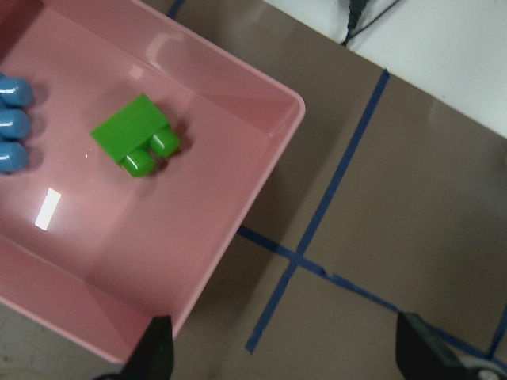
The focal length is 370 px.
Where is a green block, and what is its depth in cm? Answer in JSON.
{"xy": [138, 128], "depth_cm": 33.8}
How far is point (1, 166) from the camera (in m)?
0.327
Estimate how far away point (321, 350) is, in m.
0.367
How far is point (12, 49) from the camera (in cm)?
36.6
